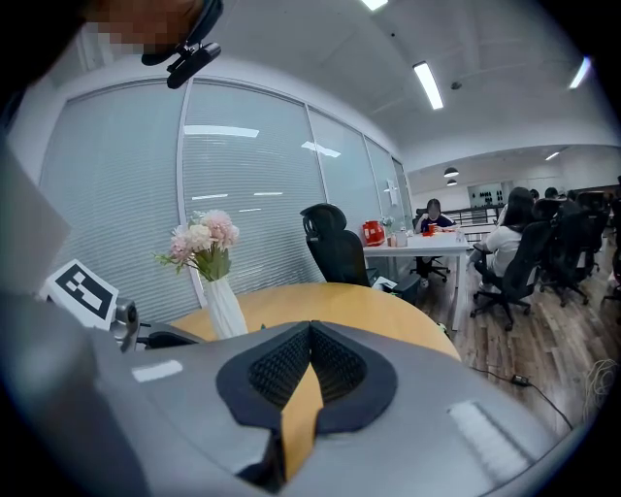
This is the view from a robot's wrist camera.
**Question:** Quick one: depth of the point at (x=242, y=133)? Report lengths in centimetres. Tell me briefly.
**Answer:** The point at (x=242, y=133) sits 81.8cm from the camera.

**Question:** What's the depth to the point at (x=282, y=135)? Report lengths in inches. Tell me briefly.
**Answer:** The point at (x=282, y=135) lies at roughly 40.0in from the camera.

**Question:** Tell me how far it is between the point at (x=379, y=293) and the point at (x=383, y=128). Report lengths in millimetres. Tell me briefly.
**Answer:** Going straight from the point at (x=379, y=293) to the point at (x=383, y=128) covers 3631mm.

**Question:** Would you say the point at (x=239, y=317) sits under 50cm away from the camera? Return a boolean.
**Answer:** True

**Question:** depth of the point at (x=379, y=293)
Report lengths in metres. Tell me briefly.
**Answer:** The distance from the camera to the point at (x=379, y=293) is 0.530m.

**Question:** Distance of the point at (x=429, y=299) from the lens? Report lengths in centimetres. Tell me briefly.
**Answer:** Relative to the camera, the point at (x=429, y=299) sits at a depth of 146.3cm.

